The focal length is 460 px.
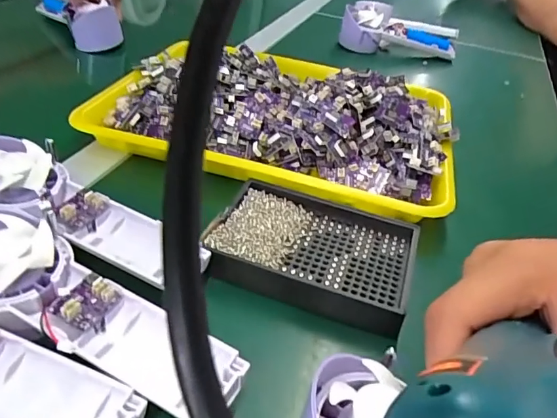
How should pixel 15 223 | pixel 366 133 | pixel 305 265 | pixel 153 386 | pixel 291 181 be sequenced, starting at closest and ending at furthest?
pixel 153 386
pixel 15 223
pixel 305 265
pixel 291 181
pixel 366 133

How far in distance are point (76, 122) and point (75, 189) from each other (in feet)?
0.31

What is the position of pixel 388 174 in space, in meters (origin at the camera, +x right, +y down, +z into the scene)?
(0.096, -0.030, 0.399)

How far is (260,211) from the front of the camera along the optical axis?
1.112 feet

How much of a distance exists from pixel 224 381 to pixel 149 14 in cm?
225.1

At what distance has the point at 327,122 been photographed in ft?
1.33

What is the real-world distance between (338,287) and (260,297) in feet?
0.17

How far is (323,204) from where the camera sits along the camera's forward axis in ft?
1.16

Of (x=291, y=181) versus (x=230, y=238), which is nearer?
(x=230, y=238)

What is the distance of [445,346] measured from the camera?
0.19 metres

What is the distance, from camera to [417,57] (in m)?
0.70

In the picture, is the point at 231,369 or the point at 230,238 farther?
the point at 230,238

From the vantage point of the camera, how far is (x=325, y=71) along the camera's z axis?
1.782 ft

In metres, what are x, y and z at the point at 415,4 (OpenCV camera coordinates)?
(0.359, -0.538, 1.204)

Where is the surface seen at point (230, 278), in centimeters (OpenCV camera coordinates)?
(-3.2, 4.6, 30.2)

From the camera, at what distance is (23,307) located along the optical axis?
0.797 feet

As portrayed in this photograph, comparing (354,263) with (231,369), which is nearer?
(231,369)

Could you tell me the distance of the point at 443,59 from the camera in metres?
0.69

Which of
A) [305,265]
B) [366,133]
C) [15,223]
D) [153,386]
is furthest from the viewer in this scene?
[366,133]

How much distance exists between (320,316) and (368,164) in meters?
0.17

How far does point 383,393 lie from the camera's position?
0.662 ft

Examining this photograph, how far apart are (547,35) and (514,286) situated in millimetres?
846
